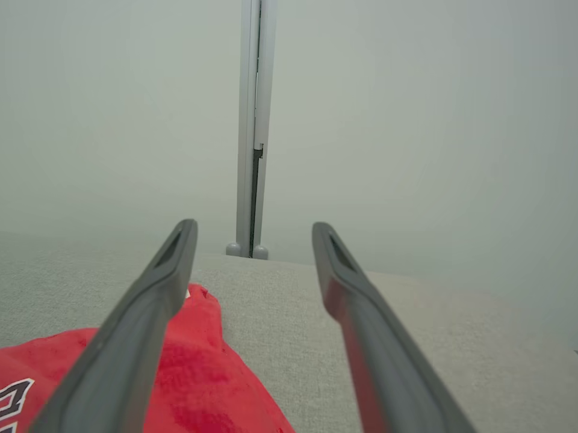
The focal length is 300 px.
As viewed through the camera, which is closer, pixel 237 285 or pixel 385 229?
pixel 237 285

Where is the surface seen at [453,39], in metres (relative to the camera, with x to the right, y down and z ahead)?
(0.309, -0.334, 0.571)

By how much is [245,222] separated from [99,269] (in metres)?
0.392

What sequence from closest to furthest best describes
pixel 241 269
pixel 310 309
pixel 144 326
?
pixel 144 326, pixel 310 309, pixel 241 269

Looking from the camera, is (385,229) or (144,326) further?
(385,229)

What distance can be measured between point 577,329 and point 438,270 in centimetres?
39.1

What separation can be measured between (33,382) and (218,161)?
1.811 ft

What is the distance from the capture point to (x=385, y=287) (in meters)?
0.423

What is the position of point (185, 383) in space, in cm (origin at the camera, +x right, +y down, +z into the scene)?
(-7.7, 12.5, 21.2)

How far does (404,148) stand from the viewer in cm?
64.6

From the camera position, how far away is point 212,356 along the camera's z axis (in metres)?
0.225

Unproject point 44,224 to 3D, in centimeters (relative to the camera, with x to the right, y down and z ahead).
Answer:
(-69.4, 2.3, 75.8)

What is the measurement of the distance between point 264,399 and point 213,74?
60.8 cm

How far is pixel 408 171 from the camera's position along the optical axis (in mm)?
663

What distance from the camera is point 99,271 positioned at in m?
0.367

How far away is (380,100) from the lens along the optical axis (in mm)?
616

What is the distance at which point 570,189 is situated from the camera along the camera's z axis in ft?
2.134

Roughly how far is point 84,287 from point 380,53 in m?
0.641

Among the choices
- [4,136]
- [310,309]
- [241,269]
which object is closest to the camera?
[310,309]

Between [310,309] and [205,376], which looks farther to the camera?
[310,309]

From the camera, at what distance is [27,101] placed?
2.098 feet

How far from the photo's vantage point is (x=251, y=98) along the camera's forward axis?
63.0 centimetres

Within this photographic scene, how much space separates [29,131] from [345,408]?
901 mm
